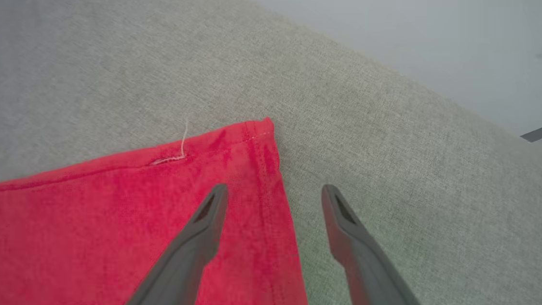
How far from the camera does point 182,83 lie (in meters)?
0.177

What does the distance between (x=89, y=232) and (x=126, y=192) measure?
0.105 ft

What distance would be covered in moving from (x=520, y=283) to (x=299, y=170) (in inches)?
6.73

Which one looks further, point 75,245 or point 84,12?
point 84,12

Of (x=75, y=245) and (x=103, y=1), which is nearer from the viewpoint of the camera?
(x=75, y=245)

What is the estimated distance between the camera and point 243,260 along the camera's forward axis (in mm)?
145

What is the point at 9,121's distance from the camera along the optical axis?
0.527 feet

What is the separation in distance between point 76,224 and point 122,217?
0.029m

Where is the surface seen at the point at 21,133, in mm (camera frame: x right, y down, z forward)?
(-173, -13, 158)

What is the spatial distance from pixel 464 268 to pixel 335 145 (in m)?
0.117

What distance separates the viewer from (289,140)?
0.169 metres

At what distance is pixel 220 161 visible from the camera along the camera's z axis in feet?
0.541

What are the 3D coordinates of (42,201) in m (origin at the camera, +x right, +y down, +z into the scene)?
(-0.147, 0.031, 0.148)

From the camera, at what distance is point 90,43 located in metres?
0.185

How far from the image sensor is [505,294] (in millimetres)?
151

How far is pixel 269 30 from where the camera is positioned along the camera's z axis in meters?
0.206

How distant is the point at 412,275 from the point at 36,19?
0.349 metres

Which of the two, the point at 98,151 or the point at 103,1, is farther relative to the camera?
the point at 103,1

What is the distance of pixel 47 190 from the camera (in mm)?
150

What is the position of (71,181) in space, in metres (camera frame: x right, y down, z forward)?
(-0.130, 0.019, 0.152)

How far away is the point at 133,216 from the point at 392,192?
172 millimetres
